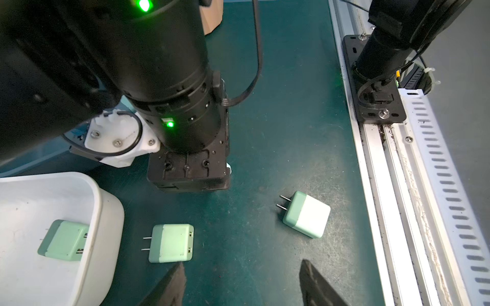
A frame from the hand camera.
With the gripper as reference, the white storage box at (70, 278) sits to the left.
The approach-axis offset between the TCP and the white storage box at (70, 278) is 6.8 cm.
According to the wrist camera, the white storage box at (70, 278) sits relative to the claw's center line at 12.9 cm down.
